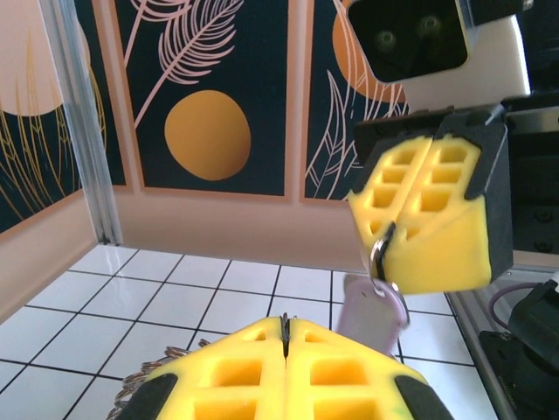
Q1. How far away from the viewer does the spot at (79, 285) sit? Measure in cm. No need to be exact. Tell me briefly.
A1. Approximately 61cm.

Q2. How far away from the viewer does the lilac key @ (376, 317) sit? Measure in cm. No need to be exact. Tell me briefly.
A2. Approximately 11cm.

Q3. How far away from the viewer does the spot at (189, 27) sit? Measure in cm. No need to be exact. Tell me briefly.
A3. Approximately 60cm.

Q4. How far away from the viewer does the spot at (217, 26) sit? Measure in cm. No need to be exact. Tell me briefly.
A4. Approximately 60cm.

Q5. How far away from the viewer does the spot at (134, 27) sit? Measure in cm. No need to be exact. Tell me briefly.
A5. Approximately 62cm.

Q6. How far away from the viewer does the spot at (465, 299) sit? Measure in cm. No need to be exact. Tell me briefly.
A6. Approximately 59cm.

